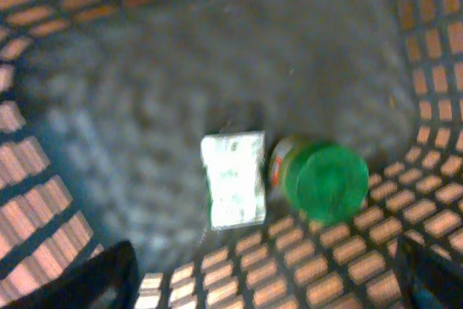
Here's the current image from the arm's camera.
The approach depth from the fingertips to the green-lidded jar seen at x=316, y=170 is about 12.3 cm.
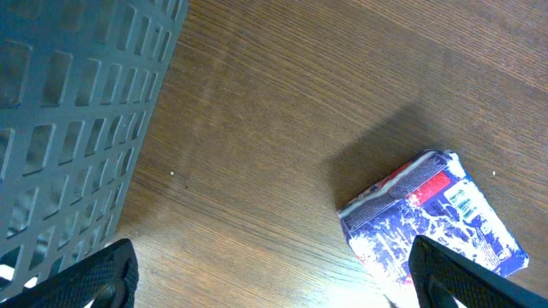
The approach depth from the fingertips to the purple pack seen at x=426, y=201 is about 12.9 cm.
